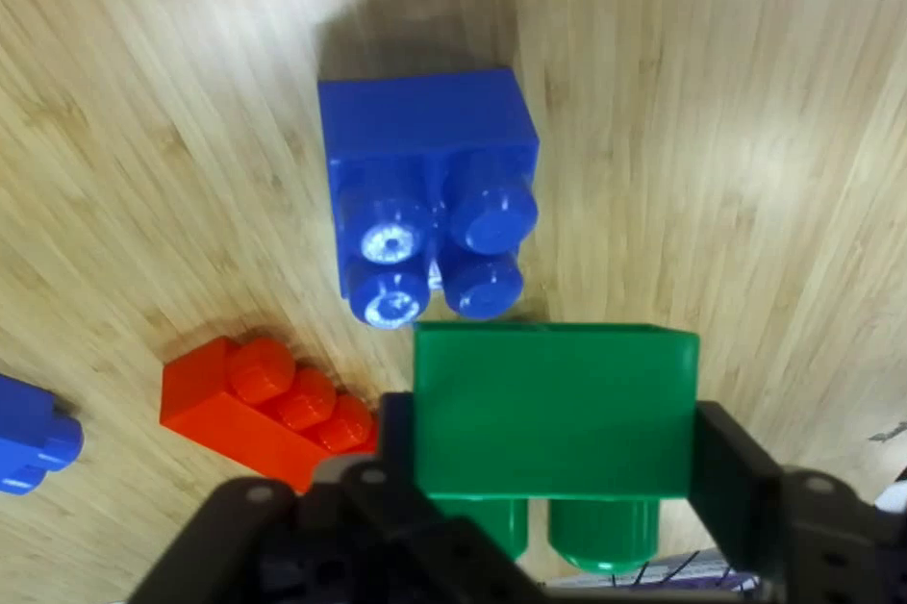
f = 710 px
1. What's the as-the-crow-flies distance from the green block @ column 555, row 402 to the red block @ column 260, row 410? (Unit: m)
0.202 m or so.
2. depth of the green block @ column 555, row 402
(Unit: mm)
148 mm from the camera.
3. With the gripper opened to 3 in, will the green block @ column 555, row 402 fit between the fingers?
Yep
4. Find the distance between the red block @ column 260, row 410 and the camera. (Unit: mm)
Close to 321 mm.
